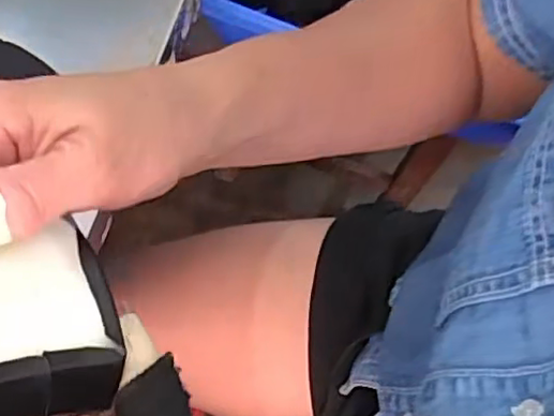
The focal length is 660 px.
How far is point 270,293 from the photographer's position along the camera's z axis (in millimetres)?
514

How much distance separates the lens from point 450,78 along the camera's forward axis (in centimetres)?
33.9

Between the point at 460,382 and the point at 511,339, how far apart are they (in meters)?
0.028

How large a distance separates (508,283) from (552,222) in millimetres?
30

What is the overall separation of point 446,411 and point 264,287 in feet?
0.810

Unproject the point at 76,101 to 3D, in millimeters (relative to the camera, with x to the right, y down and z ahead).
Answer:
(-64, -34, 204)

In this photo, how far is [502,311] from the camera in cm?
27.0

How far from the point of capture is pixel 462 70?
0.342m

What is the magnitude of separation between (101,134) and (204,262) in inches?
12.59

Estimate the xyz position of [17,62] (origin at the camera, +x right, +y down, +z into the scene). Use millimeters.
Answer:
(-167, -94, 407)

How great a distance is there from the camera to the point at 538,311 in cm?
25.7

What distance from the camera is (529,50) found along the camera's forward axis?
329 mm

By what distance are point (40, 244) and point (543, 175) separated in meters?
0.178

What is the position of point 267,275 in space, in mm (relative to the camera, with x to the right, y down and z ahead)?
(-9, 53, 515)

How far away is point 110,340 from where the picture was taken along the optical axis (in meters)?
0.183

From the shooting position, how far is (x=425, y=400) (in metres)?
0.293

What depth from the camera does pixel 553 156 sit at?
0.255 metres
